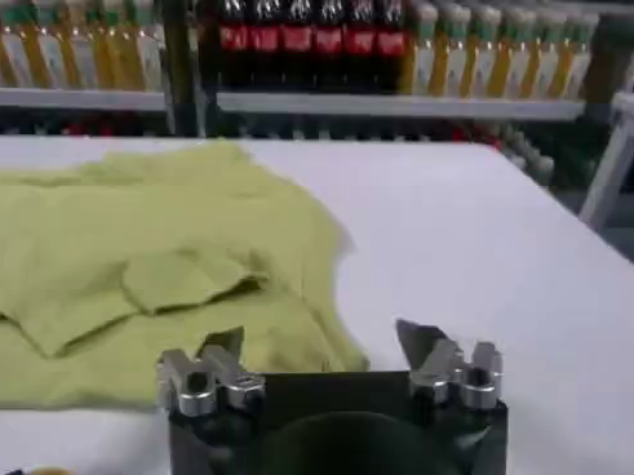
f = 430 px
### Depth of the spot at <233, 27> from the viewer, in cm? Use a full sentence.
From where the picture was taken, the spot at <233, 27> is about 96 centimetres away.

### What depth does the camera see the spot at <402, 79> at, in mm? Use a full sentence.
Relative to the camera, the spot at <402, 79> sits at a depth of 1040 millimetres.

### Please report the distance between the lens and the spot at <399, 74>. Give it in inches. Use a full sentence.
The camera is separated from the spot at <399, 74> by 41 inches.

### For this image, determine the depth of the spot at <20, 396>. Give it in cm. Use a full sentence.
The spot at <20, 396> sits 22 centimetres from the camera.

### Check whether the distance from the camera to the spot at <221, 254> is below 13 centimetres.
No

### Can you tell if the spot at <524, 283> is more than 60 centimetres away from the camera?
No

